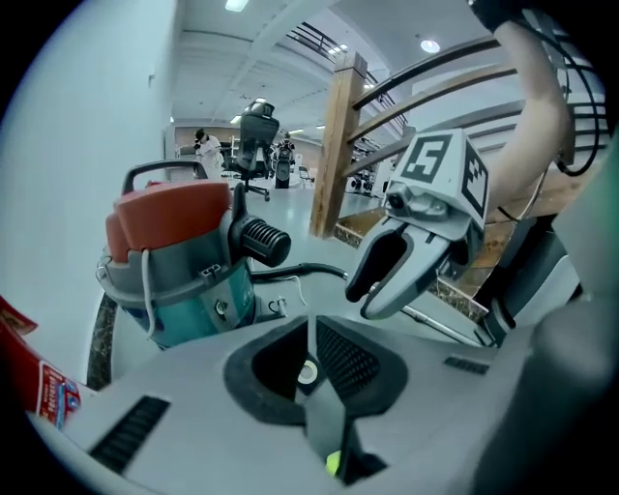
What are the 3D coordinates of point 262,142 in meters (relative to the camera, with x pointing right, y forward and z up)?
(-0.545, 1.458, 1.212)

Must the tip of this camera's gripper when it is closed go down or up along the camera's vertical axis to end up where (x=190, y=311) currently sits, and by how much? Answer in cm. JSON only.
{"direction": "down", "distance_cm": 4.2}

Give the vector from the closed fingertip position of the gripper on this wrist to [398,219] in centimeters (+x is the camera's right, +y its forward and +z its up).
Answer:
(9.6, 4.3, 8.4)

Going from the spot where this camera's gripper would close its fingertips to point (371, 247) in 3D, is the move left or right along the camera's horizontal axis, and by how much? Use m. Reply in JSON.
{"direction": "right", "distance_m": 0.065}

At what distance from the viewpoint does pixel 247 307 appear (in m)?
0.308

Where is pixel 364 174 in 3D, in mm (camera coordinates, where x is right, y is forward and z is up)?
(1736, 4203, 2270)

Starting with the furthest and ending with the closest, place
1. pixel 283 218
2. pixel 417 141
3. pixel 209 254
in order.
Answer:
pixel 283 218, pixel 209 254, pixel 417 141

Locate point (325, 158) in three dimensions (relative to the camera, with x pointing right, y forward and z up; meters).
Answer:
(0.104, 0.856, 0.568)

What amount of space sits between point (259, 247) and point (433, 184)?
190 mm

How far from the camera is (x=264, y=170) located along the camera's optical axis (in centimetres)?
165.2

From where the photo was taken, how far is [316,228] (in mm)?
1081

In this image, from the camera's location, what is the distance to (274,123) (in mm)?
1377

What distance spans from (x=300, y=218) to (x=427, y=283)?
135.4cm

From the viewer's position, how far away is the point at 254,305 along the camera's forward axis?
39.1 centimetres

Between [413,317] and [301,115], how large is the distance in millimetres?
5994

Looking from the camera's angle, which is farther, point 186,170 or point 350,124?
point 350,124

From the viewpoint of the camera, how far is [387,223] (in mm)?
165

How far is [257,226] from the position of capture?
182mm

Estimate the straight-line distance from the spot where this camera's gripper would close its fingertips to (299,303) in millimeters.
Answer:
469

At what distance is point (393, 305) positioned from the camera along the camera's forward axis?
0.380ft

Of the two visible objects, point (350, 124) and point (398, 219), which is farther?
point (350, 124)

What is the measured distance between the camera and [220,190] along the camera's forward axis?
179 millimetres

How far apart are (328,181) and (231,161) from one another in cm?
137.0

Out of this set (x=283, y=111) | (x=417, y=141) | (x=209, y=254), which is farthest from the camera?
(x=283, y=111)

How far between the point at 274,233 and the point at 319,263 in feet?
1.940

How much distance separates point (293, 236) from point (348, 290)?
0.923m

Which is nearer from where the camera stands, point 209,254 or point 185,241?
point 185,241
